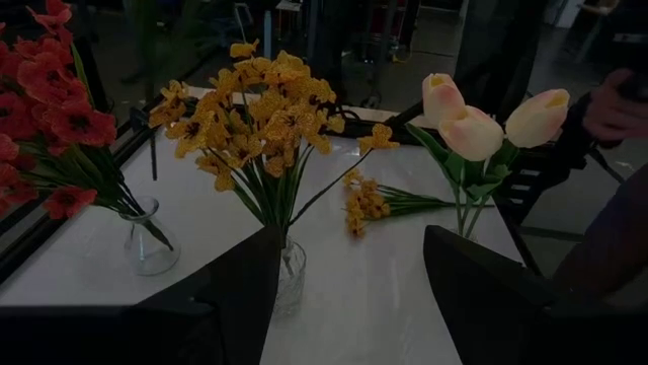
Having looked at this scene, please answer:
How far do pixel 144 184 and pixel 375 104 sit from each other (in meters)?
2.50

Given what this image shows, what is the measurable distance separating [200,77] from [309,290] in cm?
312.0

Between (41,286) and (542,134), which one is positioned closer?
(542,134)

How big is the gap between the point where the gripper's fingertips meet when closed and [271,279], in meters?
0.03

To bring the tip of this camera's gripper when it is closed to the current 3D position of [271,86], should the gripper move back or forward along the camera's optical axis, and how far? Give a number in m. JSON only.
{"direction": "forward", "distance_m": 0.140}

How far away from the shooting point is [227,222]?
1.747 feet

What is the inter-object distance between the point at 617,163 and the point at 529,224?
141.3cm

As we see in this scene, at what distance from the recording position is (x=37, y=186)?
0.805ft

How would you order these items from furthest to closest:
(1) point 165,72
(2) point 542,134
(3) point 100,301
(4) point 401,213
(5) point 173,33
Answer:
1. (5) point 173,33
2. (1) point 165,72
3. (4) point 401,213
4. (3) point 100,301
5. (2) point 542,134

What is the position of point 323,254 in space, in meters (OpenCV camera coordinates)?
(-0.004, 0.106, 0.499)

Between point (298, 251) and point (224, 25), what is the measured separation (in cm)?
385.0

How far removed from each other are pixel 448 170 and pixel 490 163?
0.05 metres

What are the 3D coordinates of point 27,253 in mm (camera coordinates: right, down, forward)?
(-406, 93, 441)

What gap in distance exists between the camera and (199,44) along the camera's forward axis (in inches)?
146.75

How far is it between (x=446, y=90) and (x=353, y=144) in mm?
519

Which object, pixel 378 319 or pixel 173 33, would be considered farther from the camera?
pixel 173 33

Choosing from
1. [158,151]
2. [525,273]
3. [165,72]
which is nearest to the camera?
[525,273]

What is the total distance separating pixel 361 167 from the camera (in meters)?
0.70

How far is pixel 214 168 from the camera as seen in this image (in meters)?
0.24

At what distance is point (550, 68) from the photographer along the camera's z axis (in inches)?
149.11

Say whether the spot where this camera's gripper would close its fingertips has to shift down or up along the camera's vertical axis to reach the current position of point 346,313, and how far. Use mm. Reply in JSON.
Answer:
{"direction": "down", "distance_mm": 148}

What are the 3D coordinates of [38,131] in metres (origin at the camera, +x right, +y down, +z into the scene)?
(-0.203, -0.038, 0.229)

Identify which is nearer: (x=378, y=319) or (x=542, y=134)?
(x=542, y=134)

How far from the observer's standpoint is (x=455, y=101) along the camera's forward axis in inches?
9.91

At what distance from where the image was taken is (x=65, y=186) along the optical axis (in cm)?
25.6

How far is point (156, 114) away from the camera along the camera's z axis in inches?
8.78

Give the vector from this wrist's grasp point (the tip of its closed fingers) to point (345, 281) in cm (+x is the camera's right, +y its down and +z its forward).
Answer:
(1.8, 11.8, 35.7)
